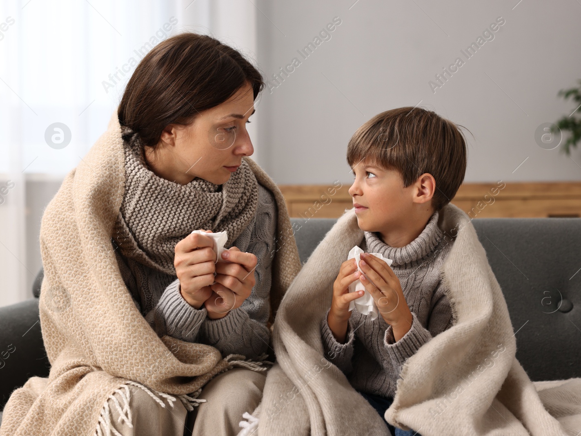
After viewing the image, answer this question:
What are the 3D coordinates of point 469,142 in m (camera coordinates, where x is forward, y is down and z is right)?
(2.92, -0.42, 1.00)

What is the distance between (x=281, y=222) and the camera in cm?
122

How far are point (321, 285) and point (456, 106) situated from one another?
218 centimetres

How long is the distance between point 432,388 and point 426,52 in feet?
7.90

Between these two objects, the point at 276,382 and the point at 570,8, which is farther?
the point at 570,8

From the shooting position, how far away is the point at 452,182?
1.09m

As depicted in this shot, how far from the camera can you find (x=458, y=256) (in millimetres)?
1026

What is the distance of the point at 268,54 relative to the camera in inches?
120

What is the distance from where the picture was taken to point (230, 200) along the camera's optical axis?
42.6 inches

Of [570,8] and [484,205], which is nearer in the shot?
[484,205]

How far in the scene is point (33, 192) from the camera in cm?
224

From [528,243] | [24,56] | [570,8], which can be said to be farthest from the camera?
[570,8]

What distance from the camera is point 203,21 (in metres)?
2.76

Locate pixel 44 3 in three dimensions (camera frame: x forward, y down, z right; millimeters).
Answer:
(2146, -859, -986)

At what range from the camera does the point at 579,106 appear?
2807mm

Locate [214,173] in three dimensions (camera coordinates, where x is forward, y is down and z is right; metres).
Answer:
(1.03, -0.09, -0.15)

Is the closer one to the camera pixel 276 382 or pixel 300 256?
pixel 276 382

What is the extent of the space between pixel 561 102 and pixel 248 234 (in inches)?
97.8

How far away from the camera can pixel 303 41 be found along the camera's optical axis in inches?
119

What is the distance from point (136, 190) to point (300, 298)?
1.28ft

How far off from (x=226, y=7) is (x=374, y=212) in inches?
85.1

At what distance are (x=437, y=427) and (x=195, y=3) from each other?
8.08ft

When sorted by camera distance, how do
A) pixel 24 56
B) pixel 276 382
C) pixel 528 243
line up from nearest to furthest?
pixel 276 382
pixel 528 243
pixel 24 56
